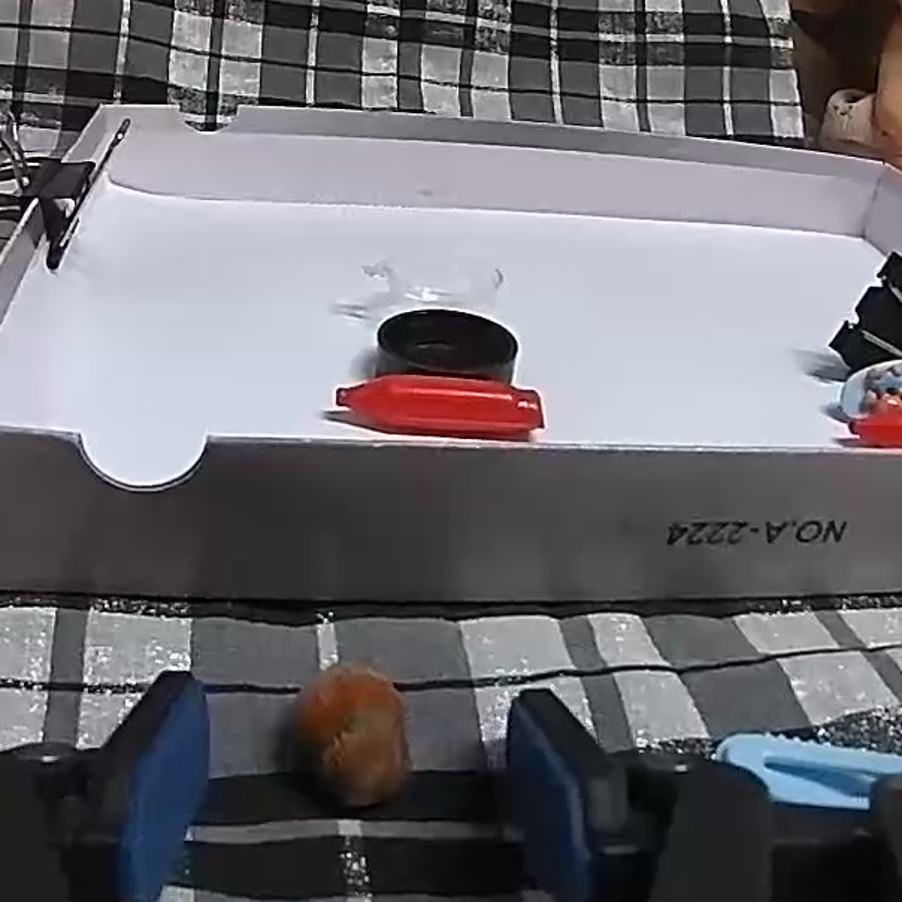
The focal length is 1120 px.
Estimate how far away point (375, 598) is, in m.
0.195
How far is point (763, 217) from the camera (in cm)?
40.1
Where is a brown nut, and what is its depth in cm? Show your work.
Location: (348, 731)
Edges: (347, 666), (347, 810)
Span in pixels = 810 − 666 = 144 px
Actual span ≈ 2.1 cm
Depth = focal length × actual span ÷ span in pixels = 1120 × 2.1 ÷ 144 = 16.3 cm
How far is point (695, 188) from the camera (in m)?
0.395
